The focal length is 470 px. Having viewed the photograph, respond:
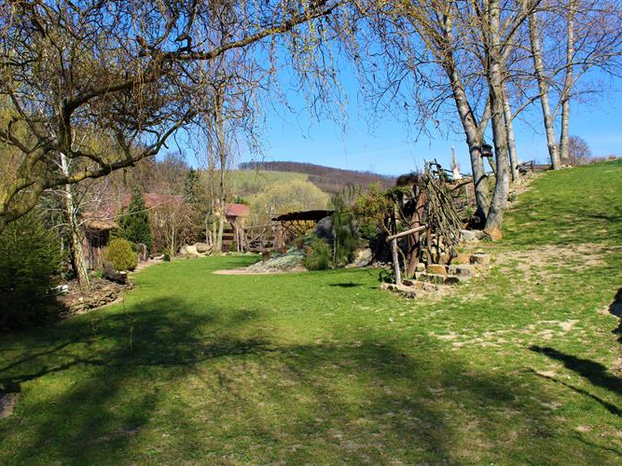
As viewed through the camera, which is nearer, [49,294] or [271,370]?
[271,370]

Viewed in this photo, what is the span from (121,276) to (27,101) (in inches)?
408

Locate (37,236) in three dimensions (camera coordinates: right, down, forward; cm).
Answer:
(-480, 6, 821)

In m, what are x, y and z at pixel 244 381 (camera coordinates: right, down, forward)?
(-0.71, 1.58, 5.02)

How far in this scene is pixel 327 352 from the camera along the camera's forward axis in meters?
6.08

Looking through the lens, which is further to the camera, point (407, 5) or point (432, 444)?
point (432, 444)

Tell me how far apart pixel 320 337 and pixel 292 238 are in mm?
18460

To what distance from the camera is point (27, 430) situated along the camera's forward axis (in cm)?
387

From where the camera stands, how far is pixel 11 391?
4850 millimetres

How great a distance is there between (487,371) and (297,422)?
223 centimetres

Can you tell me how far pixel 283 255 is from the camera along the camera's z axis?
18684mm

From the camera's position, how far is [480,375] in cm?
489

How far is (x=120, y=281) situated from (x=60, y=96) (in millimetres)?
11340

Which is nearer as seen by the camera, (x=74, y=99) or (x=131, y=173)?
(x=74, y=99)

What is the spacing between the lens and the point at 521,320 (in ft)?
22.3

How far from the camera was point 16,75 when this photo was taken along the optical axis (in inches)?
123

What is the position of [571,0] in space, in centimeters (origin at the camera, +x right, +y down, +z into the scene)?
(594, -532, 1094)

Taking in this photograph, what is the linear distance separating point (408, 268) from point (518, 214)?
20.6 feet

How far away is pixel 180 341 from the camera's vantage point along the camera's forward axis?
6937 millimetres

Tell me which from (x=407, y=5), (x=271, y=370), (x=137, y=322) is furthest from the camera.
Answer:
(x=137, y=322)

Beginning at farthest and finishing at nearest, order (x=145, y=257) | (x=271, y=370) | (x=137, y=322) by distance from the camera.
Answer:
1. (x=145, y=257)
2. (x=137, y=322)
3. (x=271, y=370)

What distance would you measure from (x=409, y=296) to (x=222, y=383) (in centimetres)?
505

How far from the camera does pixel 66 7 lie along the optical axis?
105 inches
